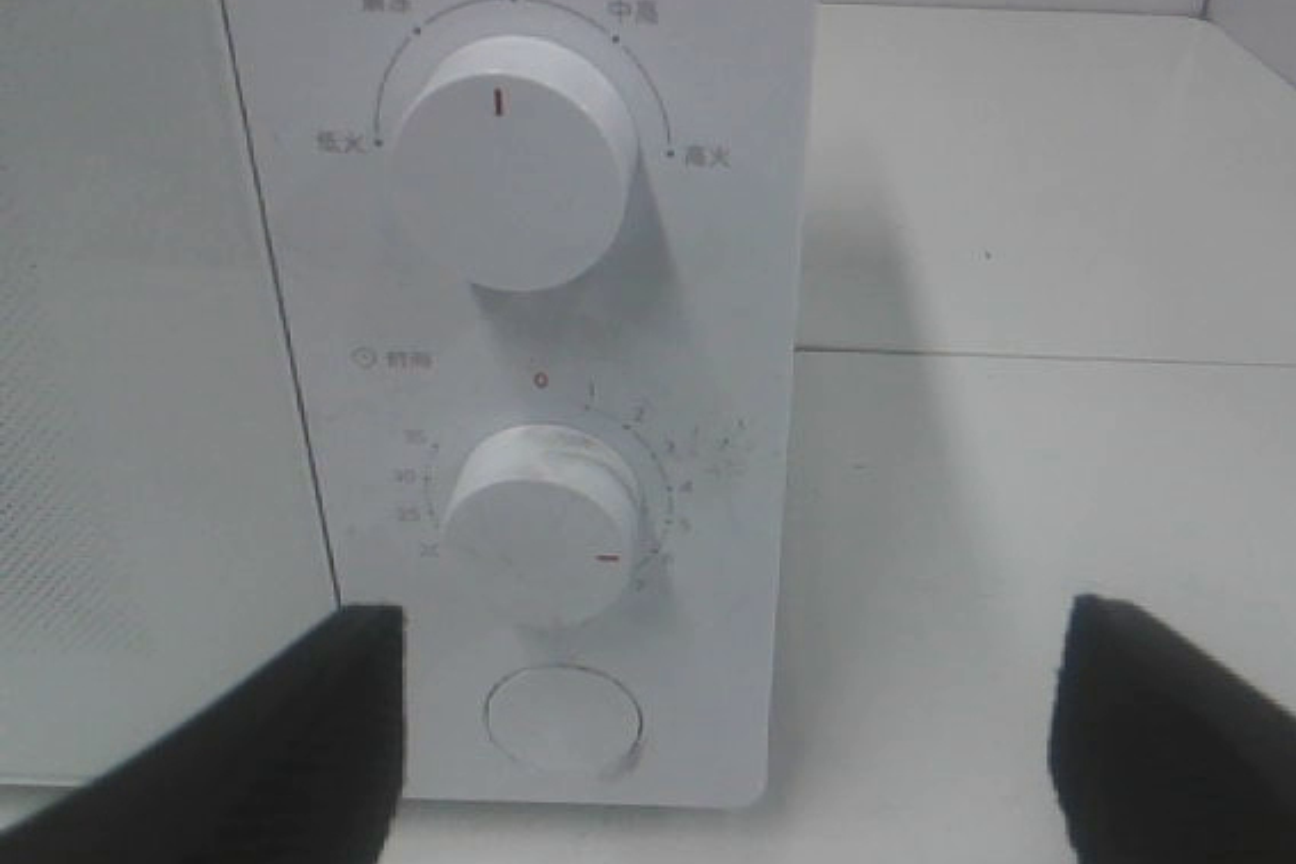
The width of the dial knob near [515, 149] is 3.5 centimetres.
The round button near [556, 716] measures 3.5 centimetres across.
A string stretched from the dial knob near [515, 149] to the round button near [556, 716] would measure 14.0 centimetres.
